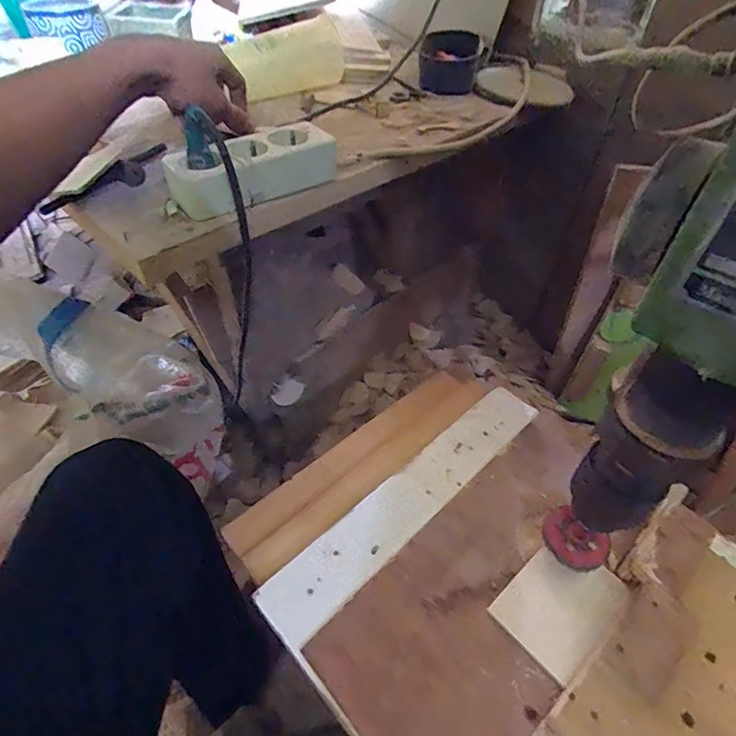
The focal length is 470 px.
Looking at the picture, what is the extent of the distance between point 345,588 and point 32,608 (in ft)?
0.981

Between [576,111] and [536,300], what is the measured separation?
38.1 cm

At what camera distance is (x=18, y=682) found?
0.438m

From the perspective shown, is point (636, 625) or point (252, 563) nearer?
point (636, 625)

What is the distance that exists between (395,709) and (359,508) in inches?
6.13

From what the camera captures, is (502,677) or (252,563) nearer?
(502,677)

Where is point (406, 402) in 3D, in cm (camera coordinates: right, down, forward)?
(4.6, 4.1, 55.6)

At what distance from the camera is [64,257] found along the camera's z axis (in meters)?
1.210

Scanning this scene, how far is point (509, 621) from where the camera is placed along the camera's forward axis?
36.8 cm

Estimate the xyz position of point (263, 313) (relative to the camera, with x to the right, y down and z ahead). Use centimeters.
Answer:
(-15.6, -8.2, 70.6)

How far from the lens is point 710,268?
189 millimetres

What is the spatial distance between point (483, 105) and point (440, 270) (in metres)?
0.376

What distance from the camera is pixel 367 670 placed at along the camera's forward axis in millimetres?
344

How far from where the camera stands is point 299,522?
0.450 meters

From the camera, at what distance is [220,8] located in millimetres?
794

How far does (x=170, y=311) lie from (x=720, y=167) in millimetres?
1094

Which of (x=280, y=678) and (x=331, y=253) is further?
(x=331, y=253)

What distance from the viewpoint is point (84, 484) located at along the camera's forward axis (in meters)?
0.433

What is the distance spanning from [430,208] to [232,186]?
1.843 feet

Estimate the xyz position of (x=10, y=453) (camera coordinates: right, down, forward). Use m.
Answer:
(-0.449, 0.108, 0.593)

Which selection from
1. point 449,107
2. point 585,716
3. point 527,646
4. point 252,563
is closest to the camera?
point 585,716

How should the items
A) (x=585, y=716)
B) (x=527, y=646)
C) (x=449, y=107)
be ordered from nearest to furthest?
(x=585, y=716)
(x=527, y=646)
(x=449, y=107)

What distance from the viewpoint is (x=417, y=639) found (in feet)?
1.186
